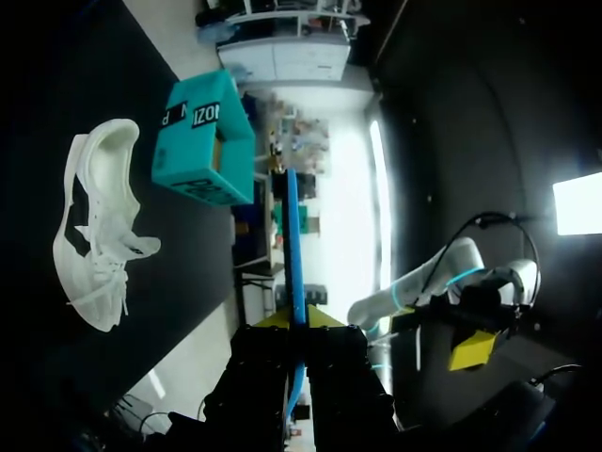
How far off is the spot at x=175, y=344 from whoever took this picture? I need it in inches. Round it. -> About 14 inches
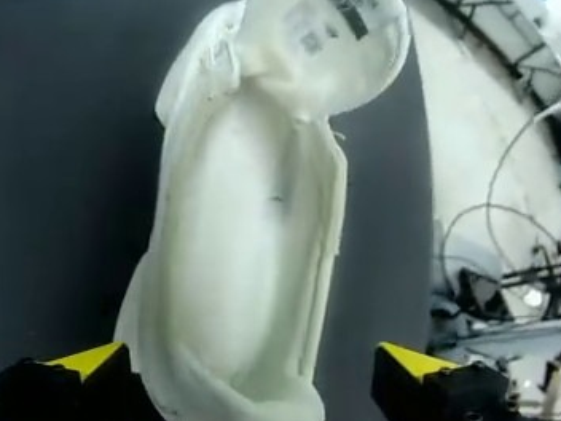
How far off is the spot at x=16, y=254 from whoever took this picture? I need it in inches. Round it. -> About 6 inches
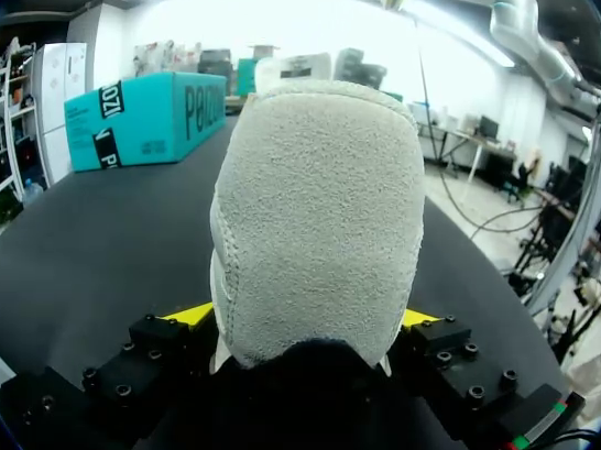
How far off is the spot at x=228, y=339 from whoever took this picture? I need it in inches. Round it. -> About 3 inches
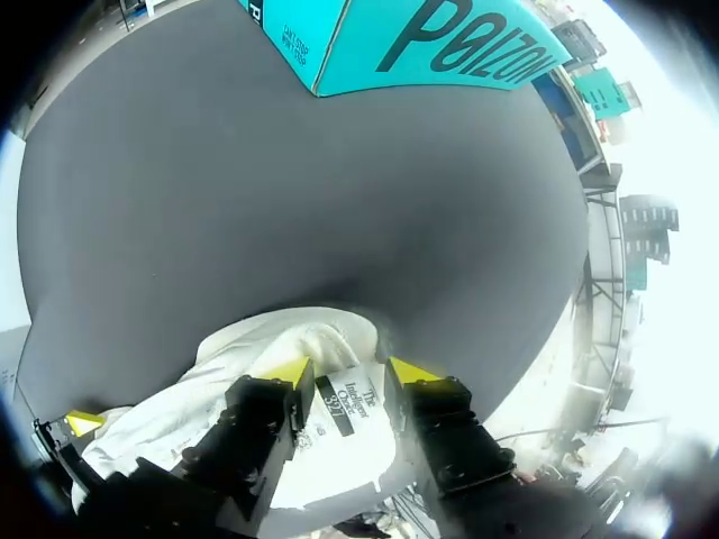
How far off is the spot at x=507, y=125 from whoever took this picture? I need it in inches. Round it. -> About 9 inches
